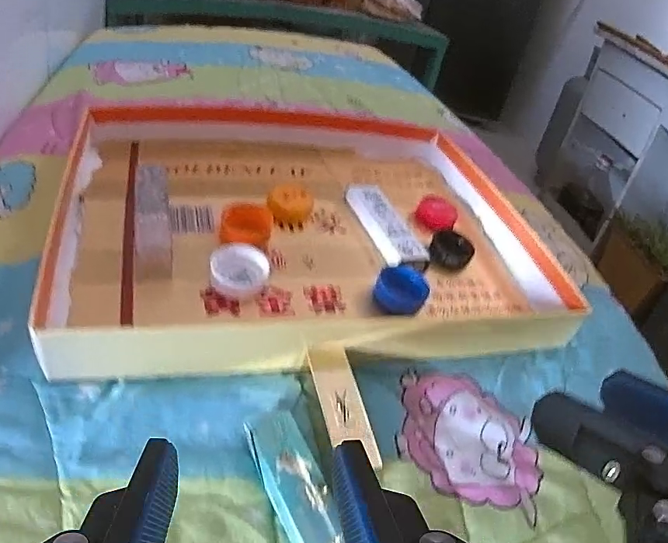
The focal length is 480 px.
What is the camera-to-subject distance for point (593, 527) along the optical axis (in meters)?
0.19

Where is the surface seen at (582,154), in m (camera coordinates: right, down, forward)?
(0.875, -0.421, 1.488)

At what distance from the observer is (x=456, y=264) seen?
1.009 feet

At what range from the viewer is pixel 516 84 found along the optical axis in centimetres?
229.6

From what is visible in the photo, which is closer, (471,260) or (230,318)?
(230,318)

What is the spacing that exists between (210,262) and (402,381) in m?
0.11

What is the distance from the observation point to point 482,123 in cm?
234.3

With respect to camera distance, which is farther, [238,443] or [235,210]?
[235,210]

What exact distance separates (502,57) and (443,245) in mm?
2224

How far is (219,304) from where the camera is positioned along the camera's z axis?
235 mm

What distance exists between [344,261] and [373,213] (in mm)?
46

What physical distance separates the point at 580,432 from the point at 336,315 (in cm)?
14.6

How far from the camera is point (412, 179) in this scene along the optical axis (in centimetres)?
39.6

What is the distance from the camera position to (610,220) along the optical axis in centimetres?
131.4

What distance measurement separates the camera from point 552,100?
2.10 meters

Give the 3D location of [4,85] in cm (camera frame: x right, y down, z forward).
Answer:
(-28.4, -18.0, 33.3)

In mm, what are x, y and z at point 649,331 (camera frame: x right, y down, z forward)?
(934, 139, 1177)

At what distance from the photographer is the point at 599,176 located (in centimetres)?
146.9

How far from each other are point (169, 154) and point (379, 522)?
32.0cm

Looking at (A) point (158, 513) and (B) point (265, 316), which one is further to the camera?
(B) point (265, 316)

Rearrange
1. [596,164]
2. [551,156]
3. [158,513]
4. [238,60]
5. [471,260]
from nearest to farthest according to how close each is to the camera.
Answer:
[158,513], [471,260], [238,60], [596,164], [551,156]

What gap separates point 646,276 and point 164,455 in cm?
143.5

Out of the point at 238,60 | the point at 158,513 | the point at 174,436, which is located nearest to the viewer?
the point at 158,513
